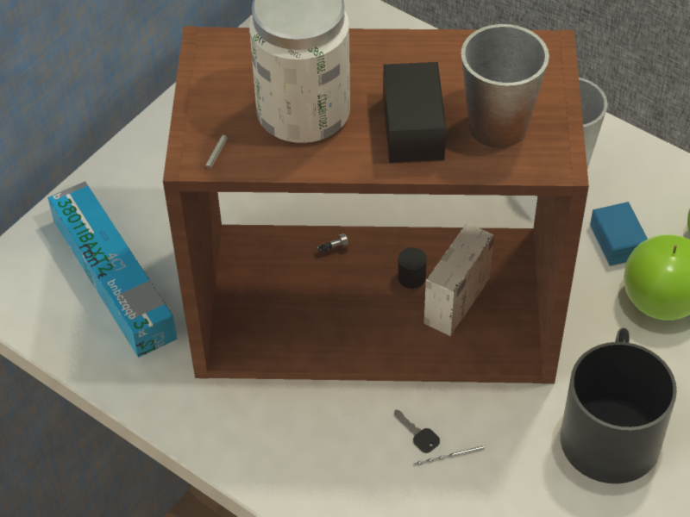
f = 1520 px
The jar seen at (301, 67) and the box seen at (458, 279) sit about 0.32 meters from each other.
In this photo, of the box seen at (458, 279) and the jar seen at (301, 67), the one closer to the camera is the jar.
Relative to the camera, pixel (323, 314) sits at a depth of 1.45 meters.
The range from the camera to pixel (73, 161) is 1.63 meters.
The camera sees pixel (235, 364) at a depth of 1.42 meters.
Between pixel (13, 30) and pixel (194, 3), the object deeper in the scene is pixel (194, 3).
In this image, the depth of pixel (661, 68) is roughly 1.76 meters.
